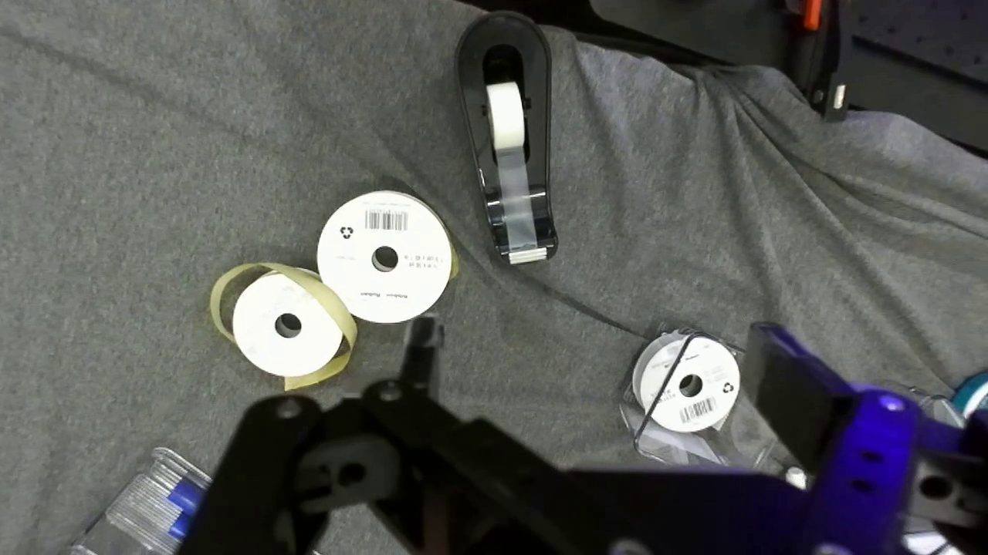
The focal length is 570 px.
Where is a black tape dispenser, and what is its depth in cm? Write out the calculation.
Pixel: (502, 51)
Edge pixels: (470, 139), (549, 136)
Size in the image = sqrt((549 - 470)^2 + (139 - 136)^2) = 79 px
True size: about 5.4 cm
Distance from the camera = focal length * true size / size in the image = 570 * 5.4 / 79 = 39.0 cm
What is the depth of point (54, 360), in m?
0.462
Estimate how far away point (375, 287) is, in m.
0.438
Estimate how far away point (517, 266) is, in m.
0.458
